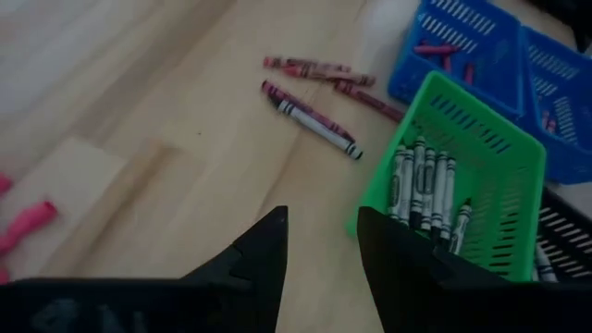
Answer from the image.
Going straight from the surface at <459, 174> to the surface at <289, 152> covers 0.158 metres.
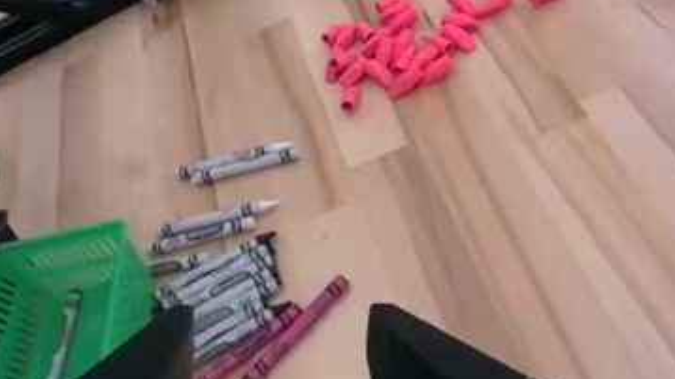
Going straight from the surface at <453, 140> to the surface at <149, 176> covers 0.224 metres.
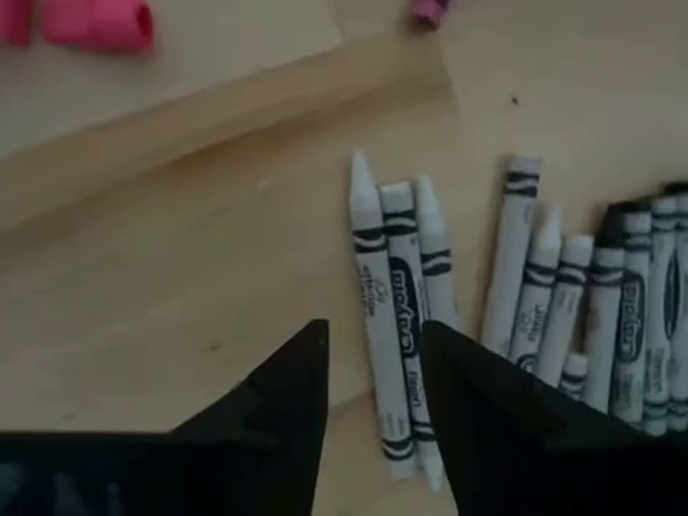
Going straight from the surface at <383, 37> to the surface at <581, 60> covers 0.060 metres.
